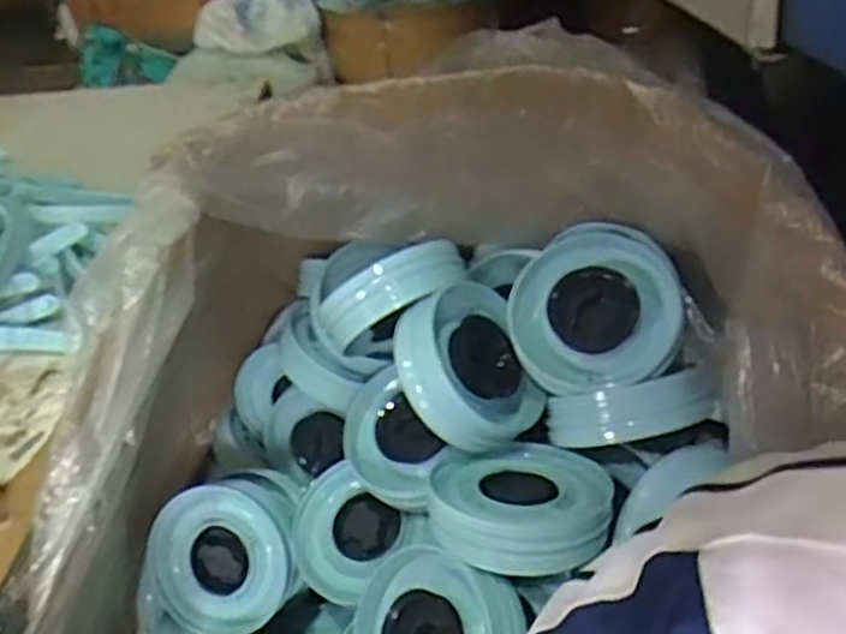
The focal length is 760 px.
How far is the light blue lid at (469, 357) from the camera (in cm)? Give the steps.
Endpoints: (432, 293), (498, 447)
Physical span: about 13.6 cm
Span in pixels = sqrt((498 - 432)^2 + (447 - 293)^2) = 168 px
Depth = focal length * physical span / span in pixels = 760 * 13.6 / 168 = 61.5 cm
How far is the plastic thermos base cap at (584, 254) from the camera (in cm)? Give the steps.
Endpoints: (506, 313), (684, 313)
Physical span: about 14.7 cm
Span in pixels = 684 - 506 = 178 px
Depth = focal length * physical span / span in pixels = 760 * 14.7 / 178 = 62.8 cm
